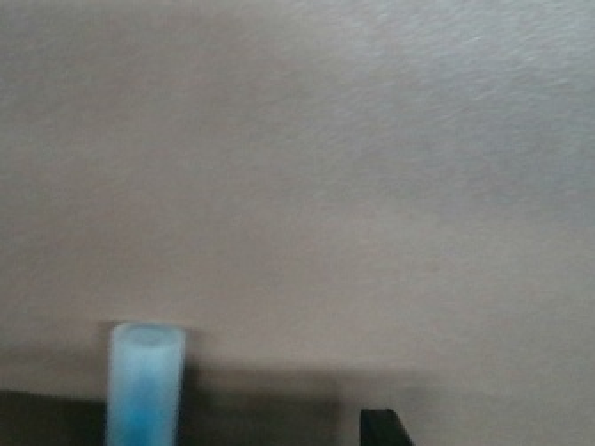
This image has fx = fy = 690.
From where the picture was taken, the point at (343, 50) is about 14 cm away.
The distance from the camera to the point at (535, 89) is 15 cm.
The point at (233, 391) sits 16 cm from the camera.
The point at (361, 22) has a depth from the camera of 14 cm.
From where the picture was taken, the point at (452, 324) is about 16 cm away.
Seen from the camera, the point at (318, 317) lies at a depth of 16 cm.
